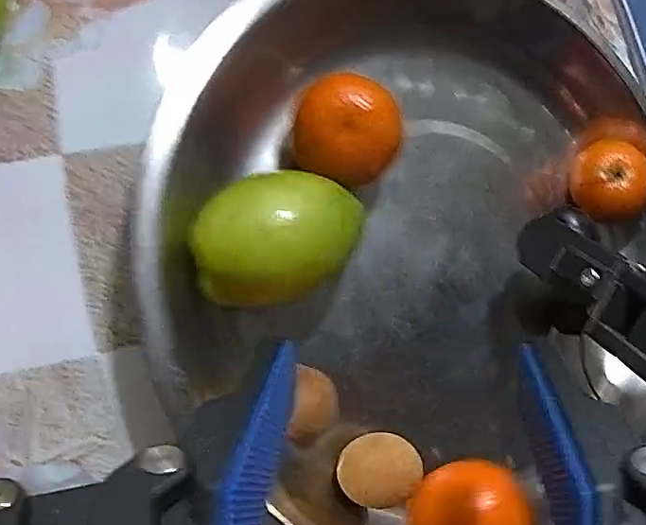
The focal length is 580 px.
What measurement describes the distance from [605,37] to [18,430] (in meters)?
0.323

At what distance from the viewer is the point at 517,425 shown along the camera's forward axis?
21.7cm

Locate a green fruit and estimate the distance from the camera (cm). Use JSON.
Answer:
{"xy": [278, 236], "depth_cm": 15.6}

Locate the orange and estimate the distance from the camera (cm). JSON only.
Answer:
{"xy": [472, 515], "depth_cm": 15.4}

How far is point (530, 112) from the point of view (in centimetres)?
23.9

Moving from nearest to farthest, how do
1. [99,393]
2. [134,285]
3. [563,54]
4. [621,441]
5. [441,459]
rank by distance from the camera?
1. [621,441]
2. [134,285]
3. [99,393]
4. [441,459]
5. [563,54]

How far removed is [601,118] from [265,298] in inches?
7.02

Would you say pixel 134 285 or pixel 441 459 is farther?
pixel 441 459

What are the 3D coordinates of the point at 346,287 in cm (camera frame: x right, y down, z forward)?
(0.8, 0.8, 19.9)

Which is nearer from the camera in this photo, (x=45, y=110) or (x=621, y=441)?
(x=621, y=441)

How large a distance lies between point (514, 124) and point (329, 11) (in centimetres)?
9.9

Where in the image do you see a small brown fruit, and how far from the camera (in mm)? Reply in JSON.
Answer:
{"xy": [379, 469], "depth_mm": 172}

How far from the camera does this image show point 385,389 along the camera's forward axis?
0.200 meters

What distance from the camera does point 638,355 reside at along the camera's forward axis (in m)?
0.106

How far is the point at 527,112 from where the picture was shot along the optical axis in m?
0.239

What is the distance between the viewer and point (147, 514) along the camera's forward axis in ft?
0.235

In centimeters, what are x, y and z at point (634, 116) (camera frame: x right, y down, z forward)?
(14.0, -6.4, 23.0)

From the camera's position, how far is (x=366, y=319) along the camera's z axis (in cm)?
20.0

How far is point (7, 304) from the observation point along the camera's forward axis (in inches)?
6.16

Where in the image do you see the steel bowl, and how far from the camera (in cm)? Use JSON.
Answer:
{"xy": [165, 136], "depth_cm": 14.9}

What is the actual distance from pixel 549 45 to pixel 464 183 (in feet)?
0.244
